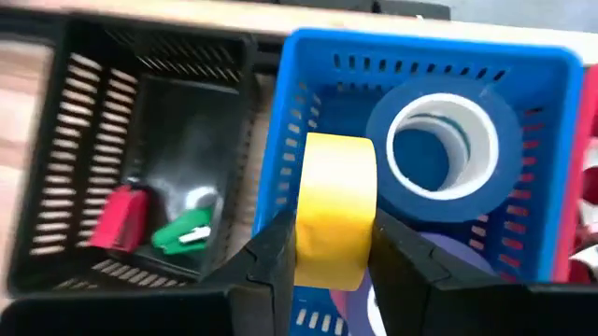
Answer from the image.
Width of the yellow tape roll please.
Options: 0.9 inches | 1.9 inches

0.9 inches

Given the blue bin @ (284, 140) and the yellow tape roll, return the one farther from the camera.
Options: the yellow tape roll | the blue bin

the blue bin

What's the z-distance of the black bin @ (84, 69) from the camera?
Options: 6.6 inches | 12.1 inches

6.6 inches

Okay, and how long is the yellow tape roll?
Options: 0.9 inches | 2.1 inches | 0.2 inches | 0.4 inches

2.1 inches

Calculate the distance from the black bin @ (84, 69) to the yellow tape roll @ (334, 210).
Options: 6.6 inches | 3.9 inches

6.6 inches

